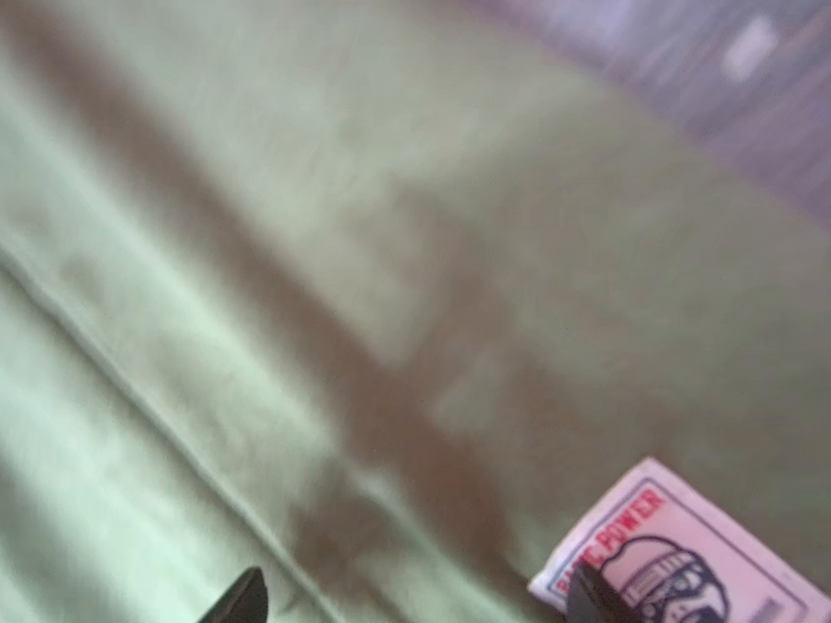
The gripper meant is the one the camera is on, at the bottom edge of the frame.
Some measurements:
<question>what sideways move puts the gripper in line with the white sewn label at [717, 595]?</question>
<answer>Laterally, the white sewn label at [717, 595] lies away from the gripper tips by 6.5 cm to the right.</answer>
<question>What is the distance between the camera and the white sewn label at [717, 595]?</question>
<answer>From where the picture was taken, the white sewn label at [717, 595] is about 8.8 cm away.</answer>
